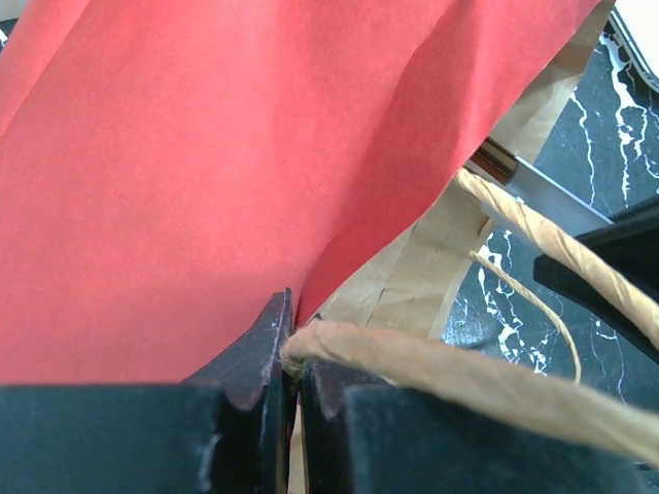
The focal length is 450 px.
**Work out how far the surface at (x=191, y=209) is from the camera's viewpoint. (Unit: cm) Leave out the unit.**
17.8

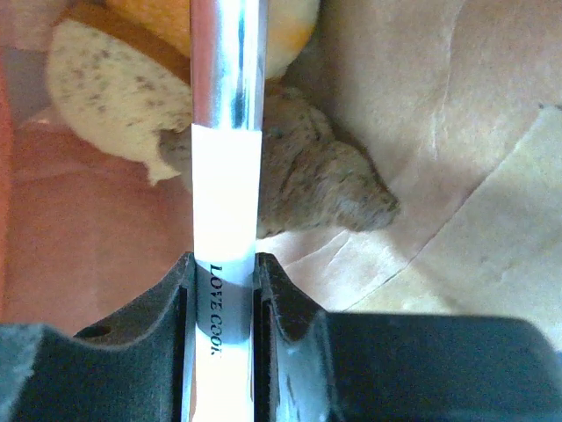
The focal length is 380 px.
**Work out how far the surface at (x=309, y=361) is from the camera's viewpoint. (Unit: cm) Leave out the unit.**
4.4

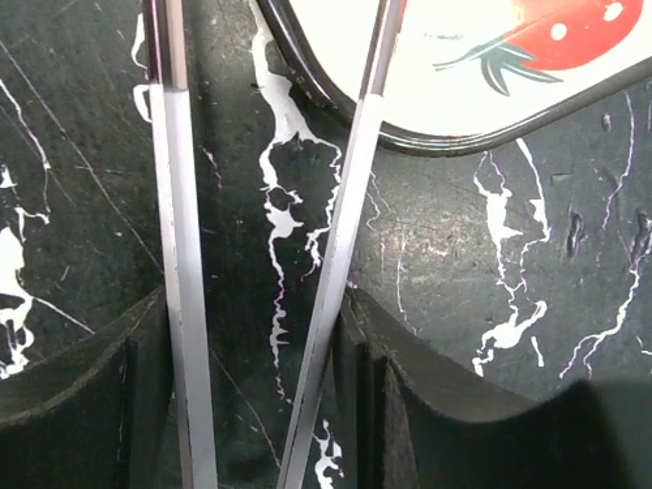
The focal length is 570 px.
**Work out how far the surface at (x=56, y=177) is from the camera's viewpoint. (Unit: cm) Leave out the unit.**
16.2

